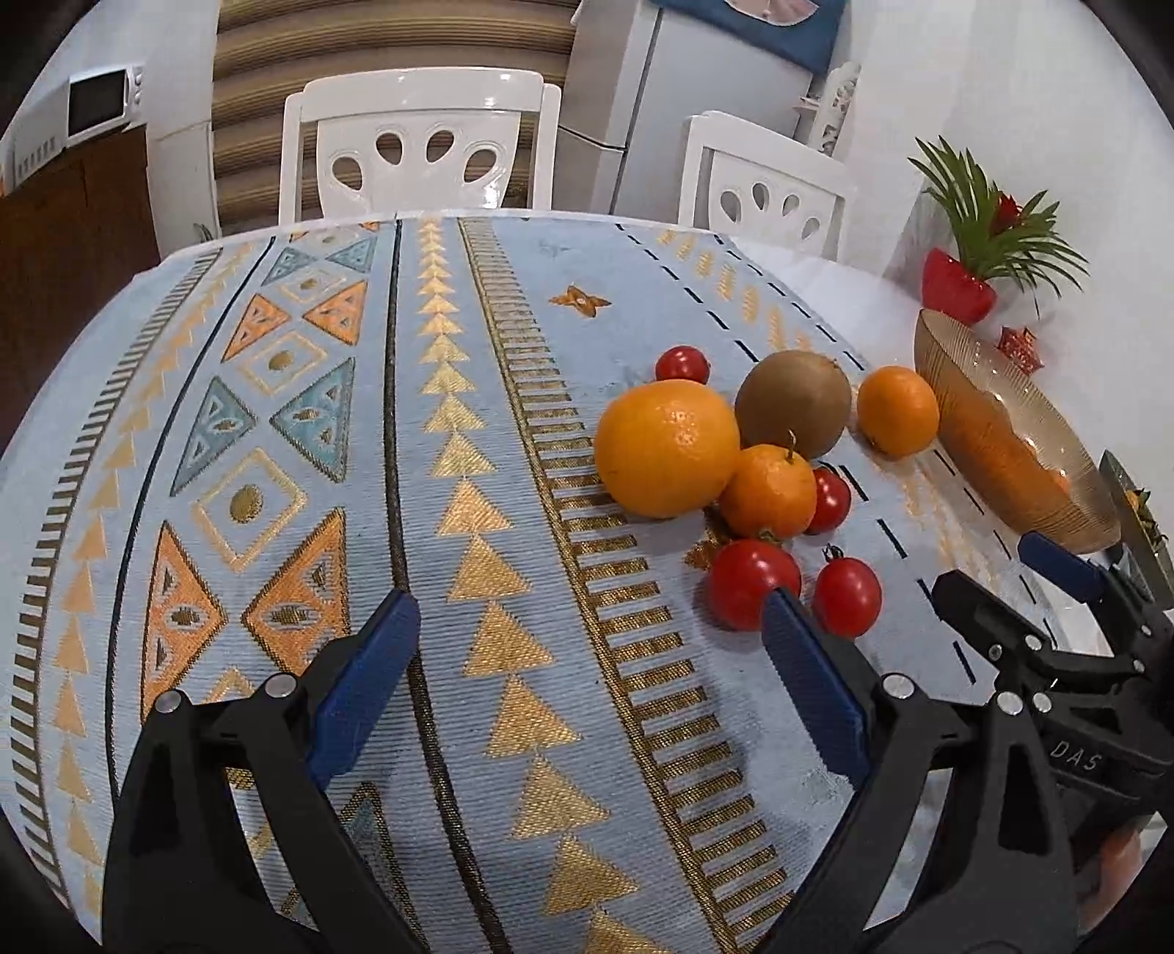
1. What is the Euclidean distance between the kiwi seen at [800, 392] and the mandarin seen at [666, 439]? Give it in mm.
Close to 83 millimeters.
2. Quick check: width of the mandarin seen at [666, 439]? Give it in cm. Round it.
5 centimeters wide.
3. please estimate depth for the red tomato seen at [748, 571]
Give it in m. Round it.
Approximately 0.14 meters.
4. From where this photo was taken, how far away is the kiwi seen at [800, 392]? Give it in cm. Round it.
About 19 centimeters from the camera.
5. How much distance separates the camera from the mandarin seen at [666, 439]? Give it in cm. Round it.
Somewhere near 15 centimeters.
